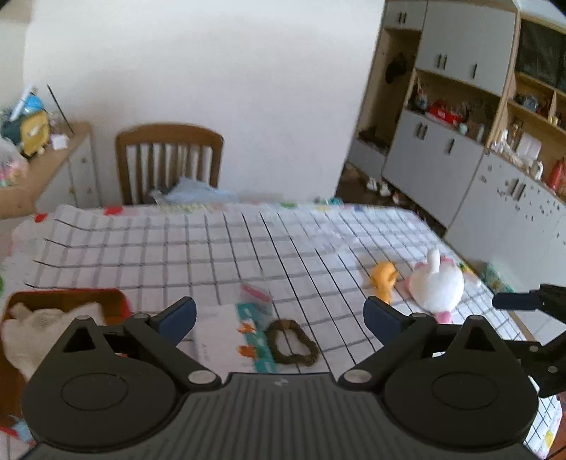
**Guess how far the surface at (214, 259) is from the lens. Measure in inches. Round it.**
17

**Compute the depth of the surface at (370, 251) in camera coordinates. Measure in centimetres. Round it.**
52

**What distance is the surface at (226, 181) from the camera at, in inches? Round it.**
49

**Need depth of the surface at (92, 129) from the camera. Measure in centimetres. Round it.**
84

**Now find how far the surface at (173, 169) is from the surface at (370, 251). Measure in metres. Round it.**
0.87

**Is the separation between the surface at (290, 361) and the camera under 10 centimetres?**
No

